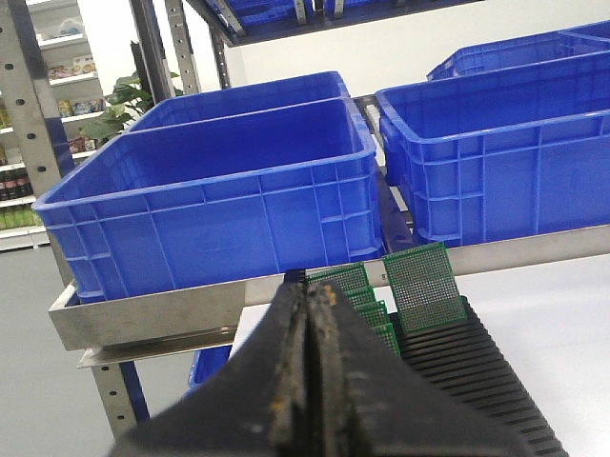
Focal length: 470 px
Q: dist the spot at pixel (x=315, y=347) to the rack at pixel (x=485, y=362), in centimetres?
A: About 32.4 cm apart.
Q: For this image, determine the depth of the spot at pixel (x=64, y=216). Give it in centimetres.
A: Close to 56.3 cm.
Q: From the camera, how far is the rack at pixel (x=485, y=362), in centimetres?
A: 38.0 cm from the camera.
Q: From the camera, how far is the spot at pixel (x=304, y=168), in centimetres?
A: 54.7 cm.
